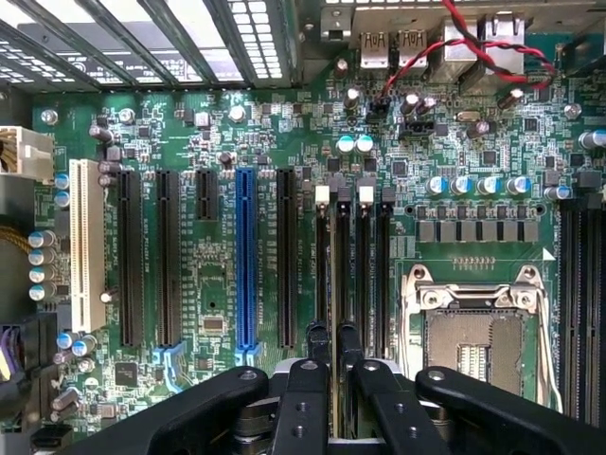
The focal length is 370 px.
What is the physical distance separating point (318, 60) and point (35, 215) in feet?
0.563

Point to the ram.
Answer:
[333, 275]

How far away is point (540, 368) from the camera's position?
0.190 meters

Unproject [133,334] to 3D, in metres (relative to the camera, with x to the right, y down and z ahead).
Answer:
(-0.085, 0.052, 0.187)

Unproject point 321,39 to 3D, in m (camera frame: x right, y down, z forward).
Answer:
(0.009, -0.087, 0.167)

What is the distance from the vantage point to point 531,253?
18.9 cm

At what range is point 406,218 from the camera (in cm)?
19.1

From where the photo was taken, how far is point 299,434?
0.076m

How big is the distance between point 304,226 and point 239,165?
46mm

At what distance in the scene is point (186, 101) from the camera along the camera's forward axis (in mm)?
194

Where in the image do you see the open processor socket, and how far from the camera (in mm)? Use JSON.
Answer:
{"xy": [473, 342], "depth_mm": 189}

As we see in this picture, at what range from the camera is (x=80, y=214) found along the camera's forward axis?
18.3 cm

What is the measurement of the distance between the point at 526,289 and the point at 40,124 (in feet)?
0.872

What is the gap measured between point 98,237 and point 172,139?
6.3 centimetres

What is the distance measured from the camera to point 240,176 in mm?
185

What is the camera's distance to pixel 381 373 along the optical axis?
10.7 cm
